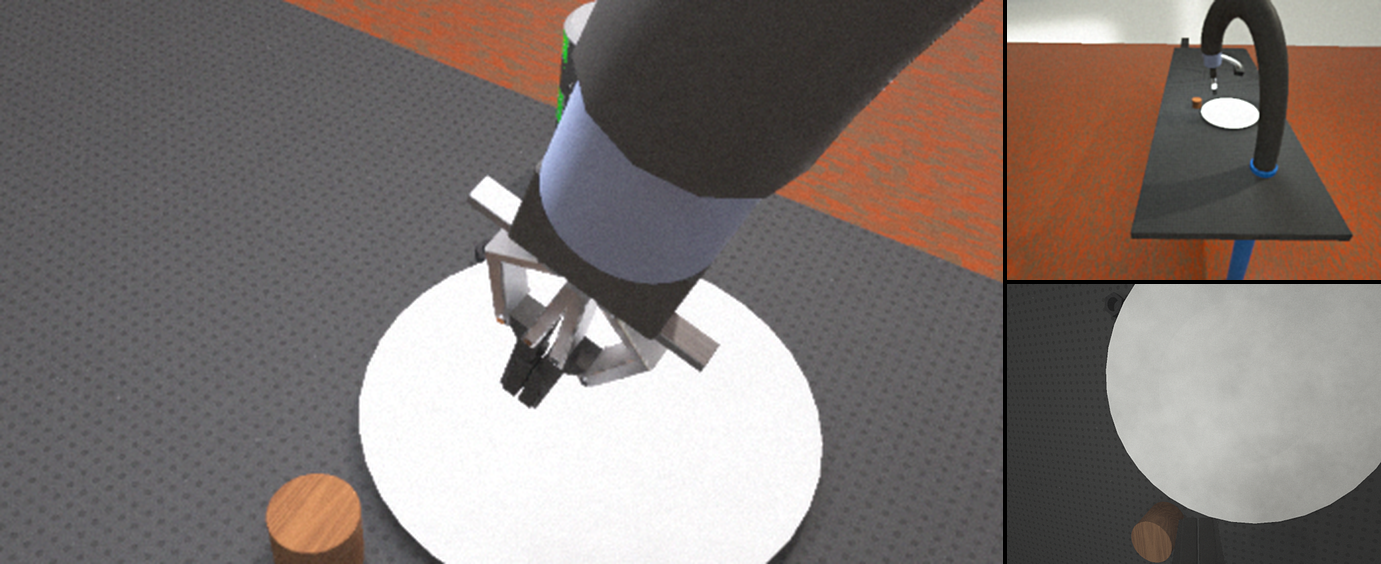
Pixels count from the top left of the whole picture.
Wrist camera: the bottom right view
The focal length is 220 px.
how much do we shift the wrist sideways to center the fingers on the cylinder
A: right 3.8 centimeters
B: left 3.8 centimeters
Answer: B
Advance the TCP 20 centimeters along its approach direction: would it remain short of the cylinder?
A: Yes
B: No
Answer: B
